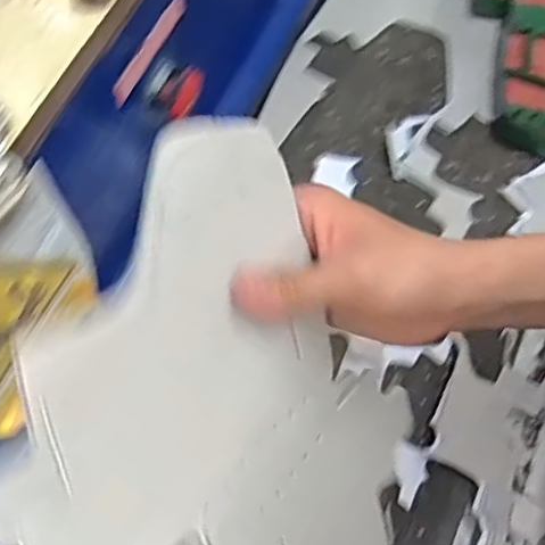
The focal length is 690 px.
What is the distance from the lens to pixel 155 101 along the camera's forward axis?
459 mm

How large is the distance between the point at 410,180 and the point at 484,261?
0.384 metres

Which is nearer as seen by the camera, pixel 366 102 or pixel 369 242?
pixel 369 242

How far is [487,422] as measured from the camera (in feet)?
2.083

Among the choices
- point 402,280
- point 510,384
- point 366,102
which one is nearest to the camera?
point 402,280

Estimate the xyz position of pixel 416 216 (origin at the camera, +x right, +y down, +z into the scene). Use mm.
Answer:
(145, -57, 701)

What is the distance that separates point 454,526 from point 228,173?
0.431 m

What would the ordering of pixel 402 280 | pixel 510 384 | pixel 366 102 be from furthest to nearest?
pixel 366 102
pixel 510 384
pixel 402 280

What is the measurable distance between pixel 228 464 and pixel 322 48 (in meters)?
0.563

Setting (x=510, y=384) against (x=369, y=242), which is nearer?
(x=369, y=242)

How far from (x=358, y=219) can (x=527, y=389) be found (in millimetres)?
393

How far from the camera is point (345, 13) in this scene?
1035 millimetres

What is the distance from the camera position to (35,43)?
383mm

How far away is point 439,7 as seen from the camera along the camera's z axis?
99.3 cm

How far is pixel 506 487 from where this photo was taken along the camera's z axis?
62.0 cm

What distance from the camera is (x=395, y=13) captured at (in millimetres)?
1015

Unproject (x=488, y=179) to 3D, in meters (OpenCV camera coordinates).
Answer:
(0.221, -0.096, 0.714)

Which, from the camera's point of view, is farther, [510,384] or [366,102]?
[366,102]

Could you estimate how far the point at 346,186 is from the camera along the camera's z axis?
2.304 ft

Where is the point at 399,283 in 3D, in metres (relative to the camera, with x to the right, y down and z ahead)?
(0.058, 0.005, 0.318)

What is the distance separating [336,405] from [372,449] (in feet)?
0.214

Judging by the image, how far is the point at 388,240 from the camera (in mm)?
323

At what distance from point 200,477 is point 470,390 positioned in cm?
38.1
